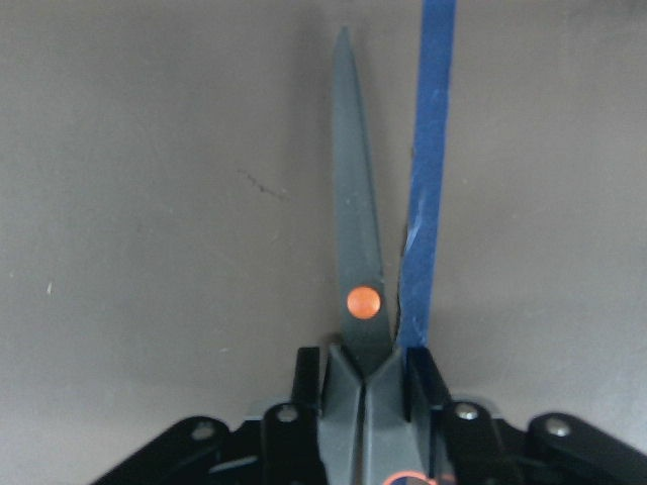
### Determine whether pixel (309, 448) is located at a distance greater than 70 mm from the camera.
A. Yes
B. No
A

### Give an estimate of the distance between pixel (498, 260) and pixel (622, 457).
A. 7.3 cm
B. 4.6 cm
A

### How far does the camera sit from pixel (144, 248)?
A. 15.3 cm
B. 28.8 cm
A

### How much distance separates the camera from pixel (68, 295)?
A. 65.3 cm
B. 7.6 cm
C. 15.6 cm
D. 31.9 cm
C

